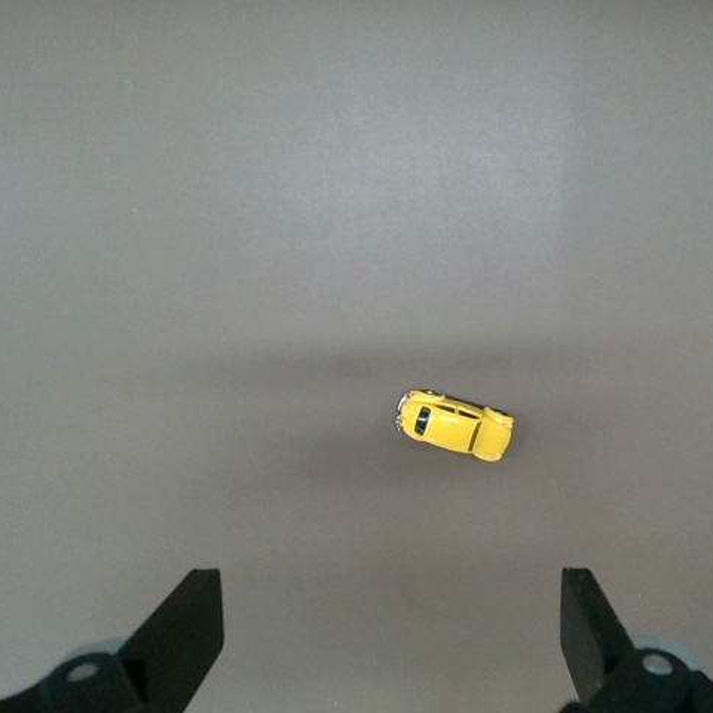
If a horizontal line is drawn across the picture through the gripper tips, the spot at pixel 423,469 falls above it.
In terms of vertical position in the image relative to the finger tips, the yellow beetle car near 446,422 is further up.
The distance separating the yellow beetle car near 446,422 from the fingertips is 353 millimetres.
